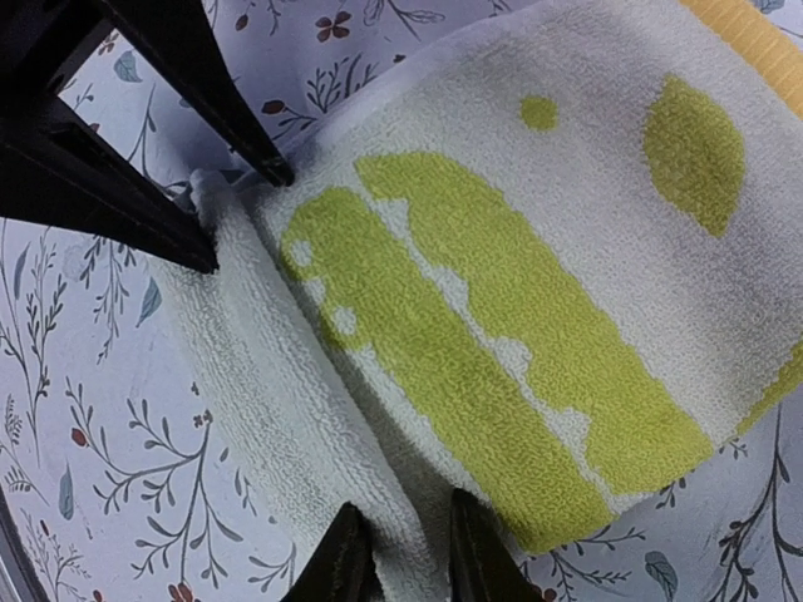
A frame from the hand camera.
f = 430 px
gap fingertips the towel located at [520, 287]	61 mm
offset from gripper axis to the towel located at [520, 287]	right by 27 mm; up by 46 mm
